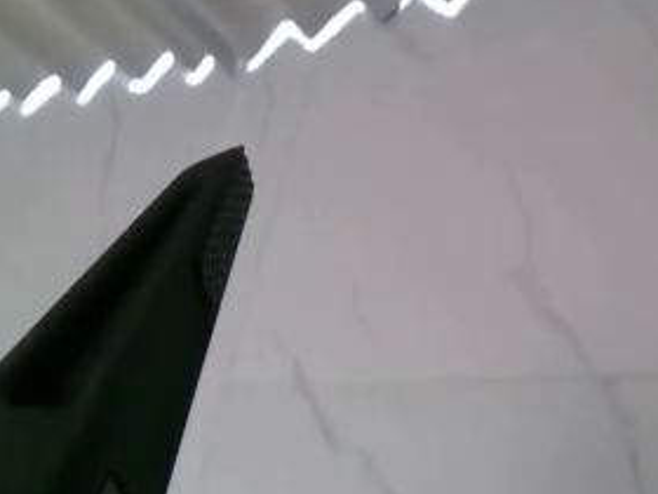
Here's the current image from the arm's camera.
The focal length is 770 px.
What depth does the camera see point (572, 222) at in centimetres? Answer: 118
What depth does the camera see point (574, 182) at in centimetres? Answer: 121
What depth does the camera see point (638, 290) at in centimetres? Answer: 107
